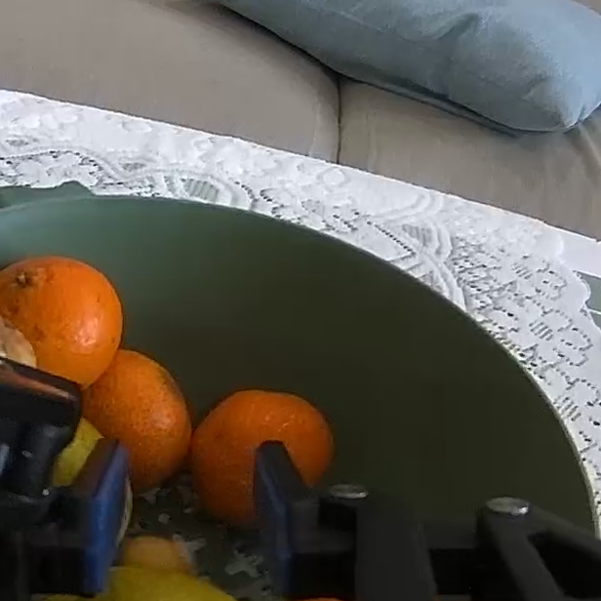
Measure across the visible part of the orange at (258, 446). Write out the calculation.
Actual size: about 4.5 cm
Edge pixels: (194, 489), (317, 408)
Size in the image = sqrt((317 - 194)^2 + (489 - 408)^2) = 147 px
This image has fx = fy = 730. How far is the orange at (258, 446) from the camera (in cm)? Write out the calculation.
Depth = focal length * actual size / size in the image = 730 * 4.5 / 147 = 22.3 cm
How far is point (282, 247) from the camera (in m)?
0.239
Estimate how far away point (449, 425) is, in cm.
20.8
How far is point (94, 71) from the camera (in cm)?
58.1
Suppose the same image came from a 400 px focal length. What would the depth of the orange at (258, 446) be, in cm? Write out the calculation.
Depth = focal length * actual size / size in the image = 400 * 4.5 / 147 = 12.2 cm
